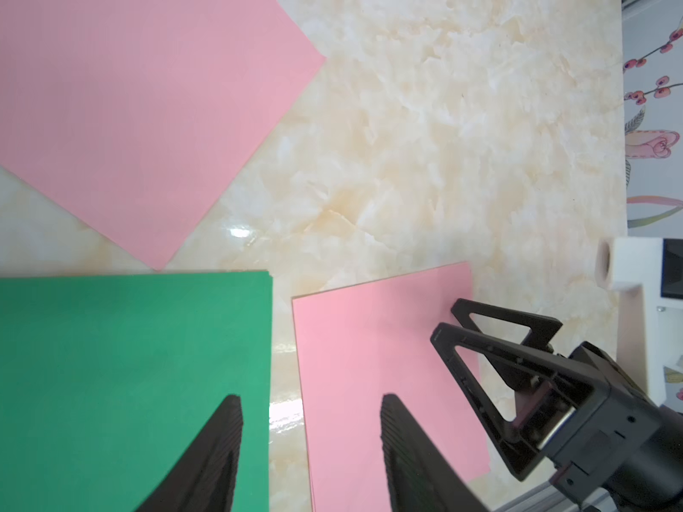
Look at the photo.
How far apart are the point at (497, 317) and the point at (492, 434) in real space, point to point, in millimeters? 111 mm
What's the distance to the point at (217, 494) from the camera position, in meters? 0.076 m
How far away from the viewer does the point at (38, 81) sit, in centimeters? 13.1 cm
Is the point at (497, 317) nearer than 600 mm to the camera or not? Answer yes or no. yes
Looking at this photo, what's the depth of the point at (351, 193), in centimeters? 23.0 cm
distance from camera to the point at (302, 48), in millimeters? 209 mm
